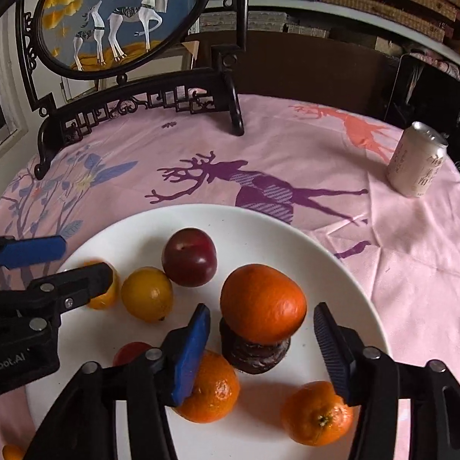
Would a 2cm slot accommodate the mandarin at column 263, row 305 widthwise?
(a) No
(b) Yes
a
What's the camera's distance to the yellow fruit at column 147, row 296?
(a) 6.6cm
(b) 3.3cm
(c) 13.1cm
c
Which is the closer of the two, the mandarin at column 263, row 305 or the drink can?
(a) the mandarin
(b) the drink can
a
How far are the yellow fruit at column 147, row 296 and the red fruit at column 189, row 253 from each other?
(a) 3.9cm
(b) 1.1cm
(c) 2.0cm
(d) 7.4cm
a
